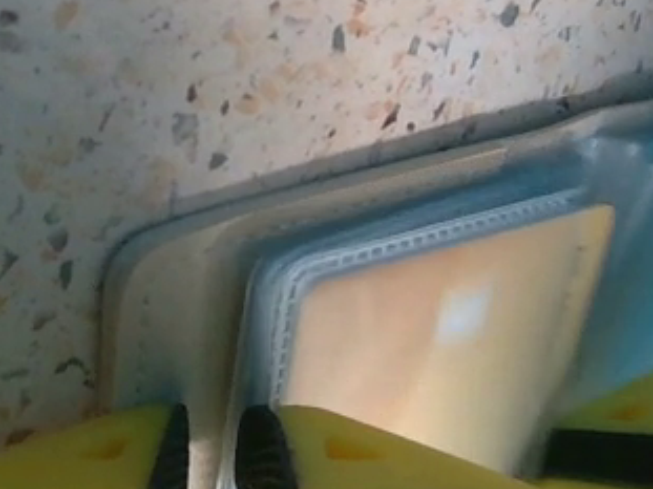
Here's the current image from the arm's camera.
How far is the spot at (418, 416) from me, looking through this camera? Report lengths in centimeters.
11.9
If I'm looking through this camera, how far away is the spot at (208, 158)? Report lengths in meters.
0.083
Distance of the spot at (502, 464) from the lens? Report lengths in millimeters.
141
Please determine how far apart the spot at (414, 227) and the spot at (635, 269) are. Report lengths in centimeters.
6.2
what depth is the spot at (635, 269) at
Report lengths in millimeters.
150
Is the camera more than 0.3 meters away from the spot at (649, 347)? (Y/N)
N.
